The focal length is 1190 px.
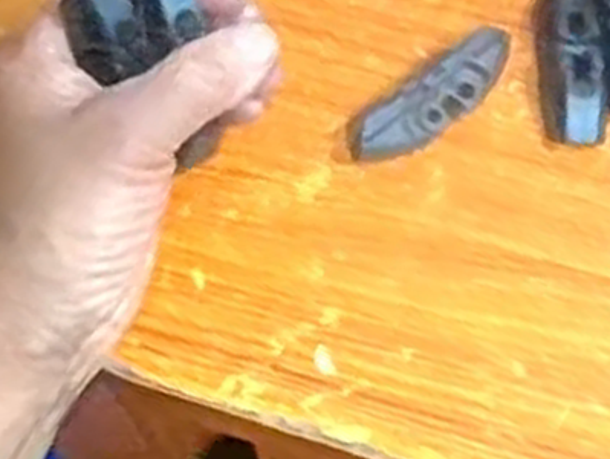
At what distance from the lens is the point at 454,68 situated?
16.84 inches

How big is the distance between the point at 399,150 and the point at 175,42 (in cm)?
9.1

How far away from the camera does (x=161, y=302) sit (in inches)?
16.24

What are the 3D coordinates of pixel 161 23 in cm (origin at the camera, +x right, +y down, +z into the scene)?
(-4.6, -6.6, 38.5)

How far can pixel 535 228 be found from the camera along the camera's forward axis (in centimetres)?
41.9

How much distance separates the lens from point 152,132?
357mm

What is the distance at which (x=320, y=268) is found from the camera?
0.413 m

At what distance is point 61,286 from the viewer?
35.7 centimetres

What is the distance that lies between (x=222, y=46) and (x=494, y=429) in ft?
0.501

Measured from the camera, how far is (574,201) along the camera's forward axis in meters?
0.423

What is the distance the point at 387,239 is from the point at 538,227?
0.054m

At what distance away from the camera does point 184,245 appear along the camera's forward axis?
41.9 cm

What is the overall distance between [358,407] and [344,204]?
0.251 feet

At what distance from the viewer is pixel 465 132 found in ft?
1.430

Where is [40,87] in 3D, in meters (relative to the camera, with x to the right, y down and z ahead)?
(-0.081, -0.044, 0.371)

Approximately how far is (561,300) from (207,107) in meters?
0.139

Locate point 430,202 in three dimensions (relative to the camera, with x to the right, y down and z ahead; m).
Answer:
(0.045, -0.010, 0.426)

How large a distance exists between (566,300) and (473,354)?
0.038m
